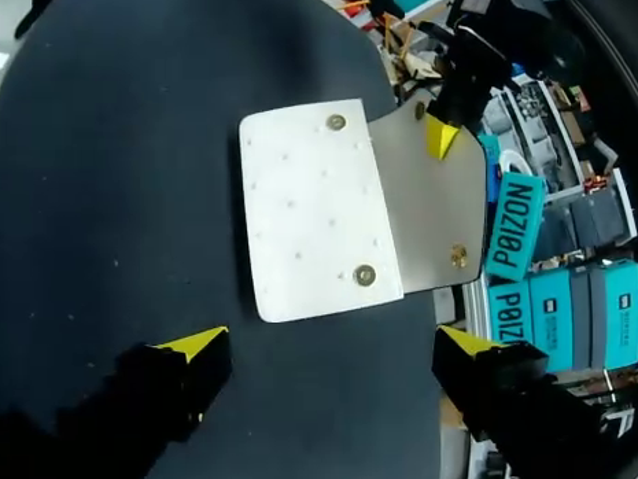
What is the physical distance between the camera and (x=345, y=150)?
0.884 feet

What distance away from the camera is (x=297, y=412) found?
0.922ft

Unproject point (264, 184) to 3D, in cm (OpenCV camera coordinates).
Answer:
(-5.2, -5.2, 26.9)

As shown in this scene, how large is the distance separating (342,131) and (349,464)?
417 millimetres

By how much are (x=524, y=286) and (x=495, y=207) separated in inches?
11.58

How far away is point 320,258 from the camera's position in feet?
0.846

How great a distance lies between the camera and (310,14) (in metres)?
0.477

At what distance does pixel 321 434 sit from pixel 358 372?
100 mm

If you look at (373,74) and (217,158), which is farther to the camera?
(373,74)

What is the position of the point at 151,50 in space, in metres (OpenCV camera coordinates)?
(-0.194, -0.210, 0.237)

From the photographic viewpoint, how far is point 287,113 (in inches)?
10.85

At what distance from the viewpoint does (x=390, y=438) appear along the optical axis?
37.5cm

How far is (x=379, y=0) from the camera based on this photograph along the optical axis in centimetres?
101.1

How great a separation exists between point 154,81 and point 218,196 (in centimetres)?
15.0

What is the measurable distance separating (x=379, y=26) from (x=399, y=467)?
3808mm

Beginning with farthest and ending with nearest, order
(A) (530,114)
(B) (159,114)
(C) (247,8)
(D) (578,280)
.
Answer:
1. (A) (530,114)
2. (D) (578,280)
3. (C) (247,8)
4. (B) (159,114)

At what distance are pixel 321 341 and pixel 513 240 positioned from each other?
78.9 centimetres

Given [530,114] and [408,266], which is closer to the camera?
[408,266]

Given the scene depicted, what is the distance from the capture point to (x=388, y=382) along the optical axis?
399 millimetres

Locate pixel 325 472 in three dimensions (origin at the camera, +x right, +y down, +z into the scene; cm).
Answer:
(0.4, 29.6, 28.0)

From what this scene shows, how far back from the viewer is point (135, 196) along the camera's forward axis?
0.216 m

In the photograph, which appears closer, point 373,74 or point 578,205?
point 373,74

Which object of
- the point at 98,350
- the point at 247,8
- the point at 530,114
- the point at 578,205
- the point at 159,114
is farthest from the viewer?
the point at 530,114
